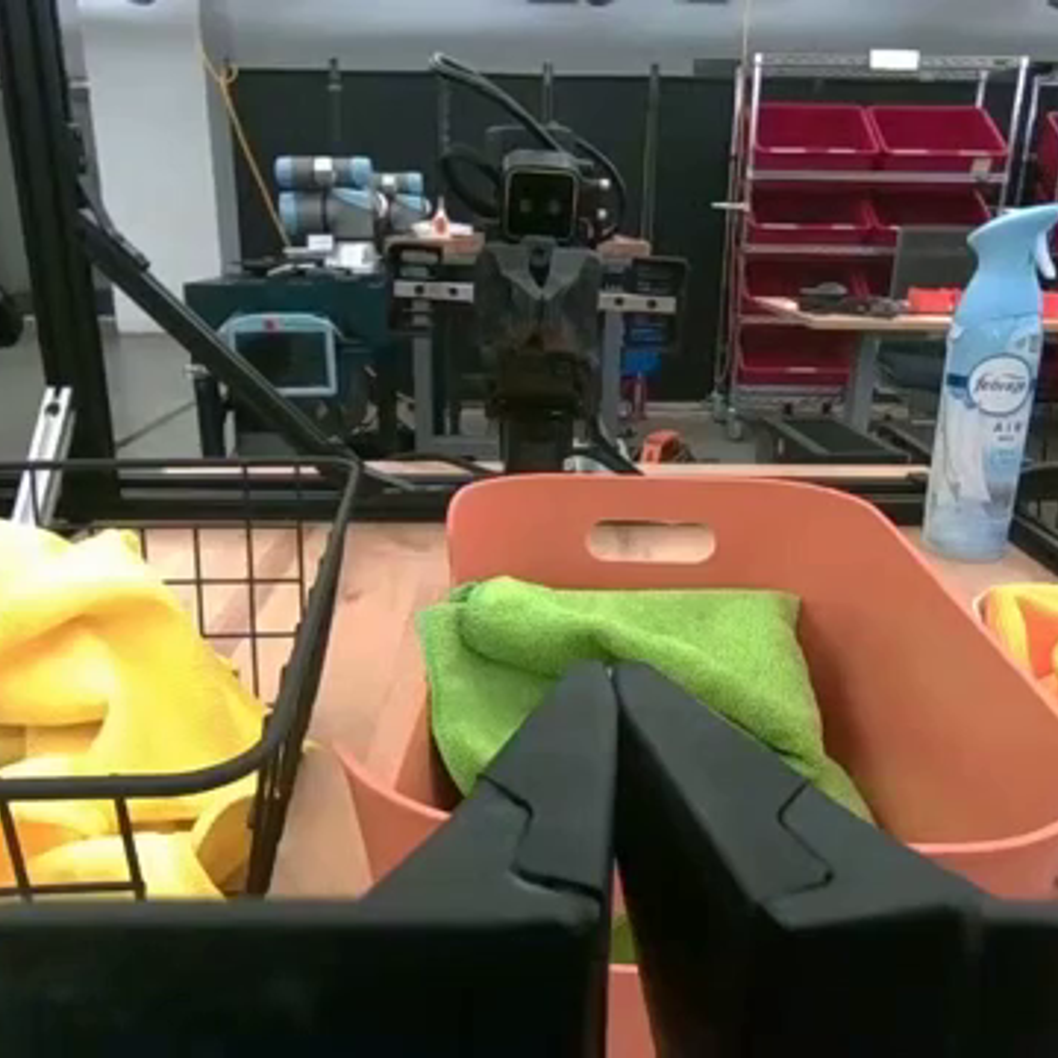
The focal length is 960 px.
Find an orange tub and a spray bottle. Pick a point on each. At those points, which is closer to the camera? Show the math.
Orange tub: at (974, 768), depth ≈ 28.4 cm
Spray bottle: at (994, 342), depth ≈ 63.7 cm
Compare the depths: 28.4 < 63.7
Answer: orange tub
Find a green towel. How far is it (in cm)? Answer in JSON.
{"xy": [509, 633], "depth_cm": 36.2}
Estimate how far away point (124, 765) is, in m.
0.349
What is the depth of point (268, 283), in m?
2.735
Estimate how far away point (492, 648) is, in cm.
36.5
